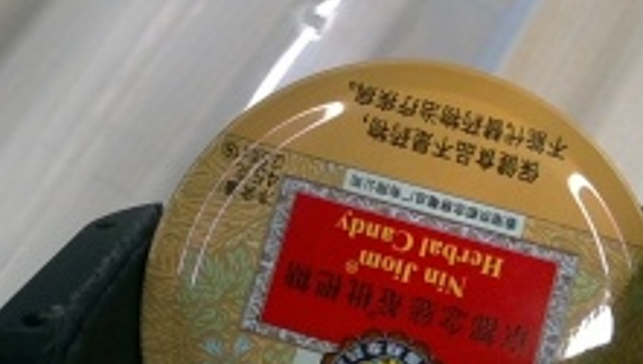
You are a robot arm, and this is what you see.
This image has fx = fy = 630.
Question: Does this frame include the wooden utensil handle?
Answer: No

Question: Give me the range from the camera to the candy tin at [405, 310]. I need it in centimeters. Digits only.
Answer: 7.8

